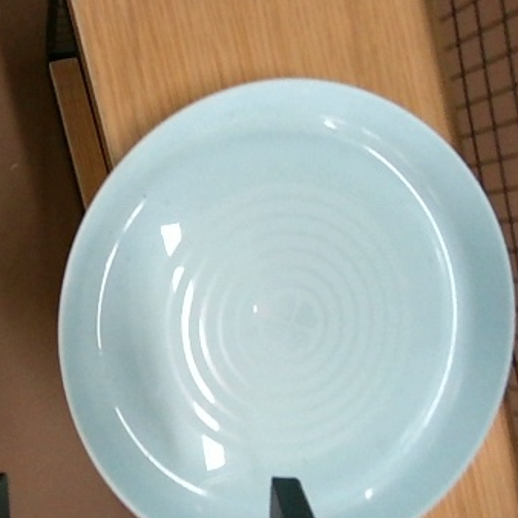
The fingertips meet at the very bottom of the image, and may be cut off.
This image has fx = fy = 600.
Q1. What forward distance along the tool axis separates the fingertips from the plate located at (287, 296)?
A1. 3.2 inches

Q2. I'm trying to aim at the plate — tell me the sideways and up/down shift.
A2. right: 2.1 inches; up: 1.8 inches

